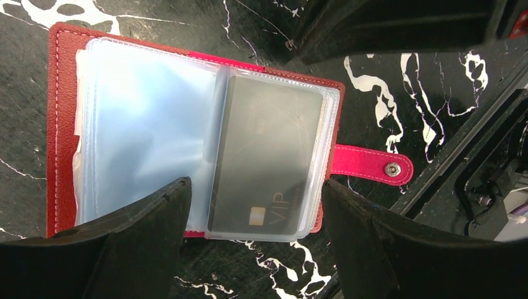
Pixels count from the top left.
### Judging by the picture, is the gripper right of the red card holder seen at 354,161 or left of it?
Left

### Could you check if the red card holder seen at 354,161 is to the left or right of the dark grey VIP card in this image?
Right

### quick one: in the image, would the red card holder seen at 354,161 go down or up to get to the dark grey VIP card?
Up

